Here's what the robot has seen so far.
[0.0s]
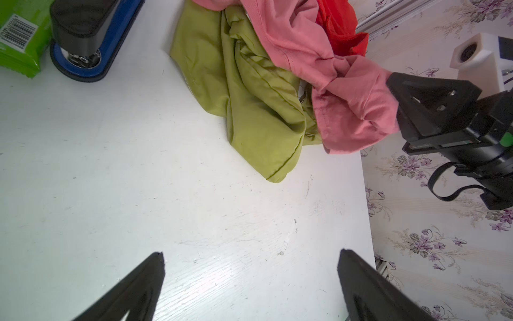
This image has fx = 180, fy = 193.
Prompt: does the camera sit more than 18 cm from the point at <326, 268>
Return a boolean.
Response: true

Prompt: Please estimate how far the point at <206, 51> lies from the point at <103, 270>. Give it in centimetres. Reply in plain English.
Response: As the crow flies, the point at <206, 51> to the point at <103, 270> is 27.0 cm.

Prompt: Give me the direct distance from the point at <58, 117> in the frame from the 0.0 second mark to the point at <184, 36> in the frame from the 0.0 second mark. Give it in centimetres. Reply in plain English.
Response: Between the point at <58, 117> in the frame from the 0.0 second mark and the point at <184, 36> in the frame from the 0.0 second mark, the distance is 15.9 cm.

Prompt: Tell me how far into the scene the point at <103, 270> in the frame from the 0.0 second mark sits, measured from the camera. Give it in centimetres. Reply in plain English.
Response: The range from the camera to the point at <103, 270> in the frame from the 0.0 second mark is 17.8 cm.

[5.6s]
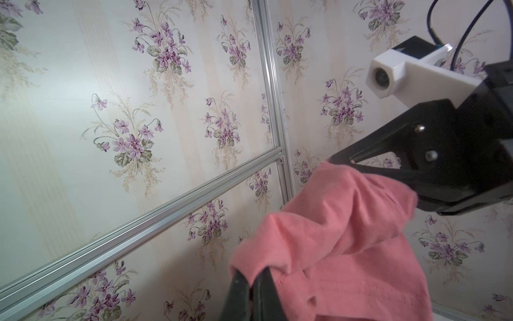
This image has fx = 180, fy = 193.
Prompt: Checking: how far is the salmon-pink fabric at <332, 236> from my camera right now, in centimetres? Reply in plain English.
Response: From where the picture was taken, the salmon-pink fabric at <332, 236> is about 9.9 cm away.

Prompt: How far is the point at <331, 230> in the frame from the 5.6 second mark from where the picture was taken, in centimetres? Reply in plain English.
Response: Judging by eye, the point at <331, 230> in the frame from the 5.6 second mark is 9.7 cm from the camera.

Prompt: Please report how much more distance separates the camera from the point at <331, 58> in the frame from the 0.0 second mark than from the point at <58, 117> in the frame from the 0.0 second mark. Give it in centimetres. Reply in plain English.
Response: Relative to the point at <58, 117> in the frame from the 0.0 second mark, the point at <331, 58> in the frame from the 0.0 second mark is further back by 9.0 cm.

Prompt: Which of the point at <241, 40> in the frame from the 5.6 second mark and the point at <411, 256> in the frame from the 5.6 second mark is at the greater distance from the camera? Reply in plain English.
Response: As for the point at <241, 40> in the frame from the 5.6 second mark and the point at <411, 256> in the frame from the 5.6 second mark, the farther away is the point at <241, 40> in the frame from the 5.6 second mark.

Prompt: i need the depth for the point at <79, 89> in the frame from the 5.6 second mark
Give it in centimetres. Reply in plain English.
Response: The point at <79, 89> in the frame from the 5.6 second mark appears at a camera distance of 28.3 cm.

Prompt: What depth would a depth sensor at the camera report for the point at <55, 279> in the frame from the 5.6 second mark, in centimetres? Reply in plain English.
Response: Judging by eye, the point at <55, 279> in the frame from the 5.6 second mark is 22.4 cm from the camera.

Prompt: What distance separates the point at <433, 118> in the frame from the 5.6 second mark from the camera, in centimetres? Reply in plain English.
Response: From where the picture was taken, the point at <433, 118> in the frame from the 5.6 second mark is about 12.9 cm away.

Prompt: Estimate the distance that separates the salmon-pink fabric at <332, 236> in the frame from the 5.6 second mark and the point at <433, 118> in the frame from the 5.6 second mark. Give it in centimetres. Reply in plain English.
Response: Going straight from the salmon-pink fabric at <332, 236> in the frame from the 5.6 second mark to the point at <433, 118> in the frame from the 5.6 second mark covers 11.3 cm.

